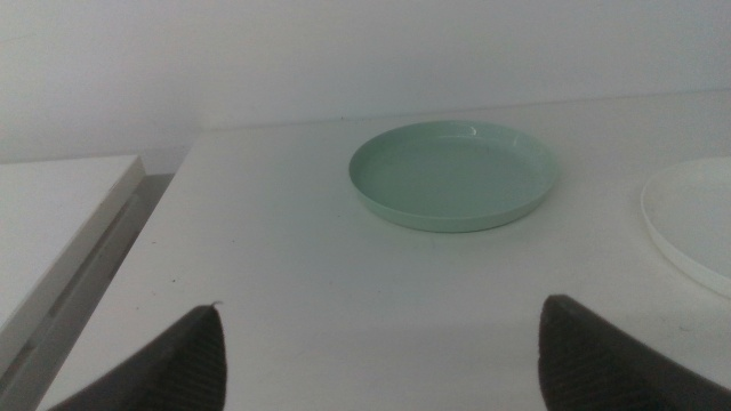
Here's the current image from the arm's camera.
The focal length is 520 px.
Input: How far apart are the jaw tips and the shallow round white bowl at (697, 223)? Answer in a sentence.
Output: It's 357 millimeters.
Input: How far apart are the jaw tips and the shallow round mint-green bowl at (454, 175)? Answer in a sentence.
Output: It's 375 millimeters.
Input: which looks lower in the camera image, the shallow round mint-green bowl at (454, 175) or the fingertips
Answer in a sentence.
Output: The fingertips are lower in the camera image.
